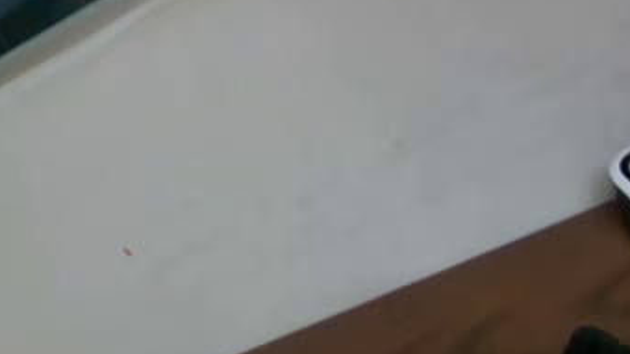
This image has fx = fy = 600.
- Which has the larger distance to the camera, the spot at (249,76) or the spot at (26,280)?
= spot at (26,280)
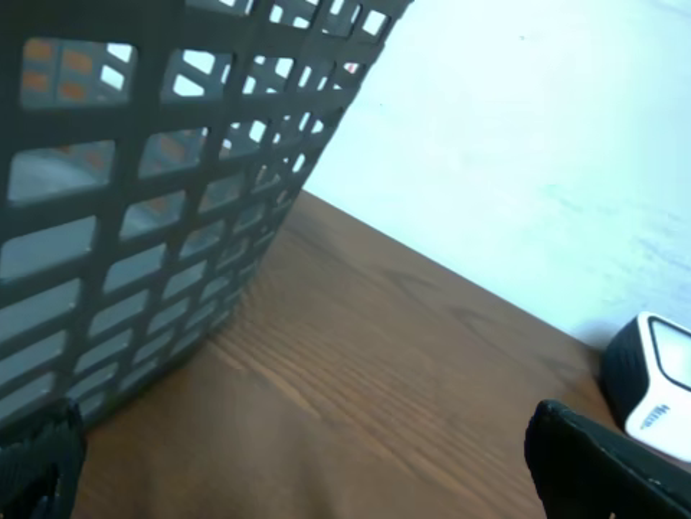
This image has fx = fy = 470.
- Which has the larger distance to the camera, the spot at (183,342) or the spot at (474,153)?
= spot at (474,153)
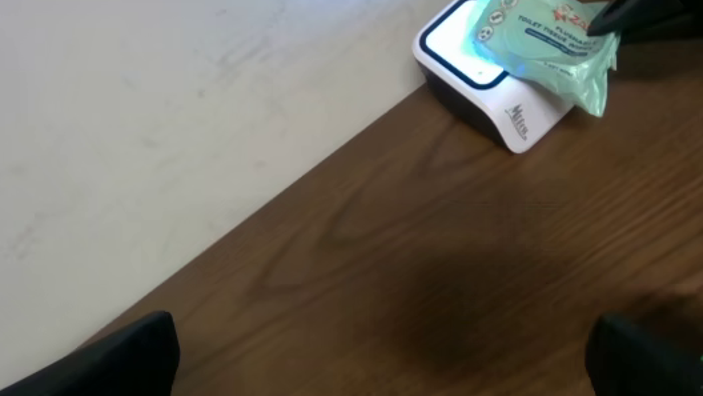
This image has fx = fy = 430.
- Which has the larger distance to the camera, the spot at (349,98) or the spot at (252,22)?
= spot at (349,98)
